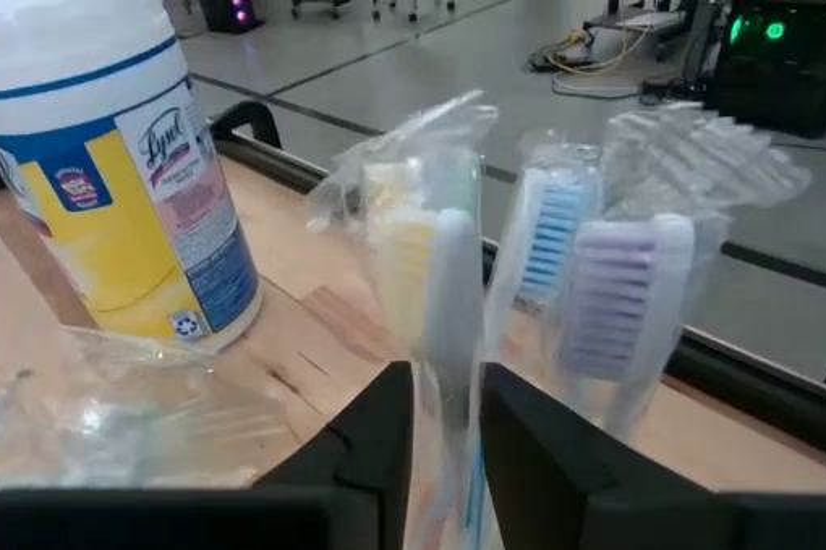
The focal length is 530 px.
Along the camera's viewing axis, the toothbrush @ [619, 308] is 8 centimetres out.
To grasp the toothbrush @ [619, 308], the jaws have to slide right.
